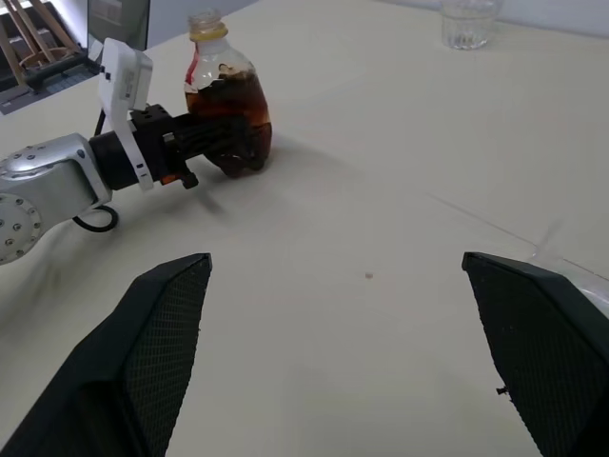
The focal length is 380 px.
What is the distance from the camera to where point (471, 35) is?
1.656 ft

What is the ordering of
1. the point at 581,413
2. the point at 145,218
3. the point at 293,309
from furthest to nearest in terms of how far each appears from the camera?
the point at 145,218 → the point at 293,309 → the point at 581,413

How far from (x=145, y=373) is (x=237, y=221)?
0.940 ft

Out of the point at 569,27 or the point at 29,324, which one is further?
the point at 569,27

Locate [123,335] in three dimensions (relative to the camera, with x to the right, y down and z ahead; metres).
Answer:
(-0.030, 0.018, 0.062)

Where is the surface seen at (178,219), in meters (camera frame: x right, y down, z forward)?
(-0.120, -0.008, 0.355)

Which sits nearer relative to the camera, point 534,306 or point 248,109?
point 534,306

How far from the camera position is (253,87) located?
1.117 feet

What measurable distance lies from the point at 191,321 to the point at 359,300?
0.20 meters

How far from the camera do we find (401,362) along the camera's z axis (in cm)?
23.3

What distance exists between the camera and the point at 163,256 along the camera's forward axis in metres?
0.33

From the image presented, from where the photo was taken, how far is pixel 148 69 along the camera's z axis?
11.17 inches

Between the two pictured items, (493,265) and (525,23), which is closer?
(493,265)

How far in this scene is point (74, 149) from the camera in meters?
0.29

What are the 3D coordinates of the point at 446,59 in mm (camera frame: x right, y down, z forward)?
(195, -232, 515)

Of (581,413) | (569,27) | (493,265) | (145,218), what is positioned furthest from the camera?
(569,27)

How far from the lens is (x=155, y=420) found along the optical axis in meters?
0.07

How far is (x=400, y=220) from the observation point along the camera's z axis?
32.2 centimetres

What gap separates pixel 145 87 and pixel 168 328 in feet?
0.89

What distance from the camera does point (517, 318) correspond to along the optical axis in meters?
0.08

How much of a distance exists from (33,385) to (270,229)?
8.22 inches

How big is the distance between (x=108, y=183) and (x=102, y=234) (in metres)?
0.06

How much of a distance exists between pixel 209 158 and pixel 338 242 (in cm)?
14.7
